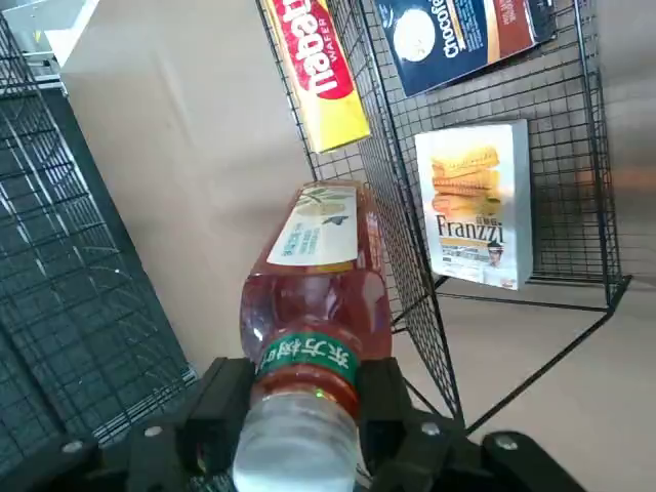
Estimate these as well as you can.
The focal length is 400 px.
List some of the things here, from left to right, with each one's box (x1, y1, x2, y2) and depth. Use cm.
- black wire basket: [0, 15, 195, 475], 144.1 cm
- yellow red snack box: [266, 0, 370, 153], 23.9 cm
- dark blue box: [376, 0, 555, 96], 32.8 cm
- white Franzzi box: [415, 120, 533, 290], 36.9 cm

